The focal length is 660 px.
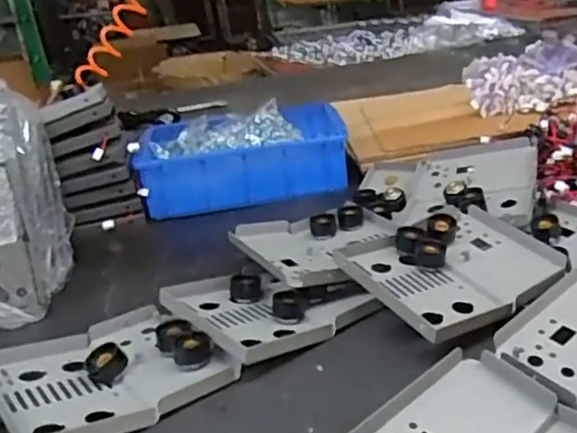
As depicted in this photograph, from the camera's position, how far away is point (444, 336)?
529mm

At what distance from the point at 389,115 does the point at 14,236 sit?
2.146 ft

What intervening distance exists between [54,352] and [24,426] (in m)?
0.117

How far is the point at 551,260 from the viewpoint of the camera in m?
0.607

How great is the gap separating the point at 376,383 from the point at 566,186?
0.344 metres

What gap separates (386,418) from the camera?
453 mm

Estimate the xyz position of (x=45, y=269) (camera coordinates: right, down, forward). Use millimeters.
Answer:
(-264, 58, 787)

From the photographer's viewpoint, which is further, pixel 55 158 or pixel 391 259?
pixel 55 158

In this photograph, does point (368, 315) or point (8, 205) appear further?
point (8, 205)

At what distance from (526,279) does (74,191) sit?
0.588 meters

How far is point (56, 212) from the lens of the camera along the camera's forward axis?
2.791ft

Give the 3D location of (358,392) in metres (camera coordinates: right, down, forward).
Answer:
(0.056, 0.138, 0.525)

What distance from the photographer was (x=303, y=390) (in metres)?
0.541

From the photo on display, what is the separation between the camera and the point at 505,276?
61.2 cm

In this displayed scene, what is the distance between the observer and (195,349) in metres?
0.586

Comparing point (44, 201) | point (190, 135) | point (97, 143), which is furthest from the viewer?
point (190, 135)

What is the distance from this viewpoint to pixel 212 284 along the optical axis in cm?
69.2

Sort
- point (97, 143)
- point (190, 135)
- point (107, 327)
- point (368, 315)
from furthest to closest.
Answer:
point (190, 135) → point (97, 143) → point (107, 327) → point (368, 315)

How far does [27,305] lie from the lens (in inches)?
29.18

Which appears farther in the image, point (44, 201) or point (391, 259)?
point (44, 201)

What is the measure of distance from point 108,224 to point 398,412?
57.7cm

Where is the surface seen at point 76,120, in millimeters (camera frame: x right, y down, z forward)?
(-267, -124, 896)

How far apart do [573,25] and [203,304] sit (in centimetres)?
199.7
